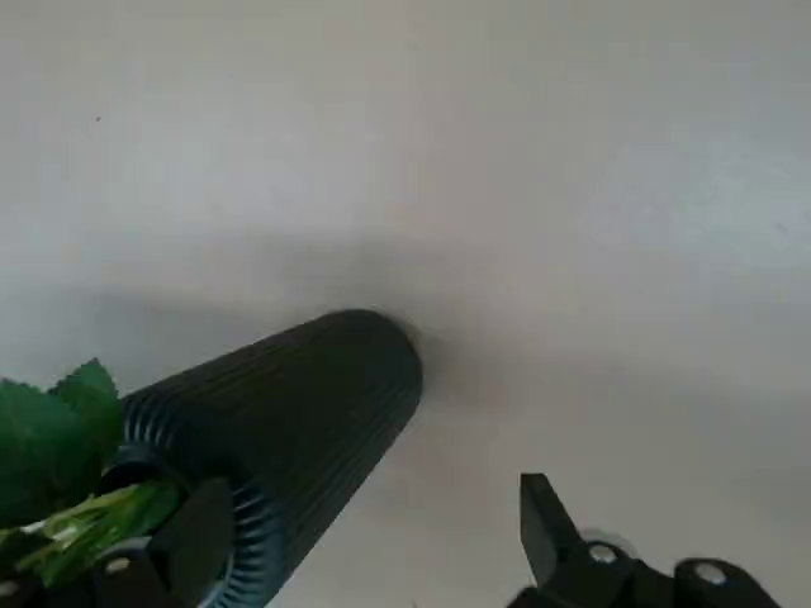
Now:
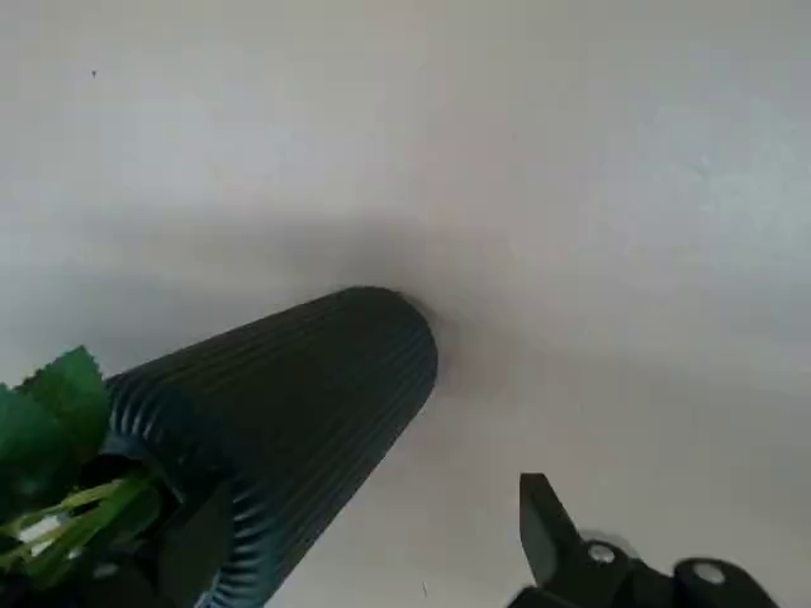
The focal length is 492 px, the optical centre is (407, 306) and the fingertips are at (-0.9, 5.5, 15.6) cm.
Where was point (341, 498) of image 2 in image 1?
[340, 502]
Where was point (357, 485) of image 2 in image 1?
[355, 488]
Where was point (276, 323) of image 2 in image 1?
[277, 343]
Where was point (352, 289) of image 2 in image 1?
[343, 312]
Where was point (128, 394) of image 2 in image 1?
[140, 407]
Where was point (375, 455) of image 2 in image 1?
[372, 460]
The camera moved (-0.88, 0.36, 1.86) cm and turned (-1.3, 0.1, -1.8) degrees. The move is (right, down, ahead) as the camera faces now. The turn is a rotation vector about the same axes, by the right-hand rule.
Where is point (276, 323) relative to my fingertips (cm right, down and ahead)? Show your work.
In image 1: (277, 343)
Lens distortion: small
Corrected for the turn = (277, 343) rotated by (1.3, -0.1, 1.8) degrees = (275, 328)
Parallax in y = 328 − 323 = 5 px, too small to triangulate
Depth by eye ≈ 22.5 cm
Right of the camera = (x − centre x) × depth / focal length = (276 − 407) × 22.5 / 492 = -6.0 cm
Down from the camera = (y − centre y) × depth / focal length = (323 − 306) × 22.5 / 492 = 0.8 cm
Offset = (right, down, depth) − fingertips = (-6.0, 0.8, 22.5) − (-0.9, 5.5, 15.6) = (-5.1, -4.7, 6.9) cm
Between the fingers? no
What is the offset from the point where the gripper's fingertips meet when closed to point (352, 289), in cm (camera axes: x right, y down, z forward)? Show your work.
In image 1: (343, 312)
Lens distortion: small
Corrected for the turn = (343, 312) rotated by (1.3, -0.1, 1.8) degrees = (342, 299)
Parallax in x = 342 − 352 = -10 px
Pixels from centre = 342 − 407 = -65 px
Depth = (focal length × move right − pixels from centre × move ahead) / parallax = (492 × (-0.88) − (-65) × 1.86) / (-10) = (-432.96 − (-120.9)) / (-10) = -312.06 / (-10) = 31.2 cm
Right of the camera = (x − centre x) × depth / focal length = (352 − 407) × 31.2 / 492 = -3.5 cm
Down from the camera = (y − centre y) × depth / focal length = (289 − 306) × 31.2 / 492 = -1.1 cm
Offset = (right, down, depth) − fingertips = (-3.5, -1.1, 31.2) − (-0.9, 5.5, 15.6) = (-2.6, -6.6, 15.6) cm
Between the fingers? no
